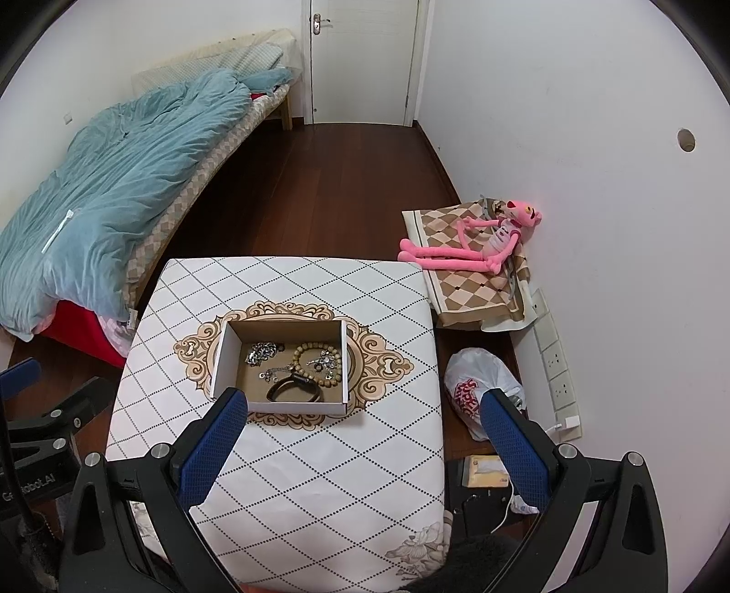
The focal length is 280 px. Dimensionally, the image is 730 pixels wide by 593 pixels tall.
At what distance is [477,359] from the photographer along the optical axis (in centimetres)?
79.6

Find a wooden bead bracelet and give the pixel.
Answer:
(303, 354)

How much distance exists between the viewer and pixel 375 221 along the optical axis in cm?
128.8

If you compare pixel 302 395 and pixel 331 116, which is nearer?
pixel 302 395

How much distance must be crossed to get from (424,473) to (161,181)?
0.917m

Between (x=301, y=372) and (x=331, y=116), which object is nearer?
(x=301, y=372)

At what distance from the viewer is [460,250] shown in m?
0.859

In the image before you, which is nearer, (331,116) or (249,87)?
(249,87)

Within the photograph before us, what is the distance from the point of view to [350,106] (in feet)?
6.239

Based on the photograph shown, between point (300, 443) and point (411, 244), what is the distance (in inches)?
26.81

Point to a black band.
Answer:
(291, 387)

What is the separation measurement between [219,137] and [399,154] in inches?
49.76

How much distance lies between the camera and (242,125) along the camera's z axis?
102.4 centimetres

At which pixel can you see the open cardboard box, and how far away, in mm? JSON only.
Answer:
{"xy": [228, 361], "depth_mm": 379}

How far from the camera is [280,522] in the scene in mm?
289

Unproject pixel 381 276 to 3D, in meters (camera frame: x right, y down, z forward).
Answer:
(0.035, -0.063, 0.526)

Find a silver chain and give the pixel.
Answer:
(259, 354)

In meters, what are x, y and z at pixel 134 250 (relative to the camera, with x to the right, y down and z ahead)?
(-0.582, -0.151, 0.530)

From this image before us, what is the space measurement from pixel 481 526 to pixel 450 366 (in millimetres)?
522

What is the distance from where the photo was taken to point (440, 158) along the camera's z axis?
155.6 cm

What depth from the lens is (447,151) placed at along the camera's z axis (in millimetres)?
1421
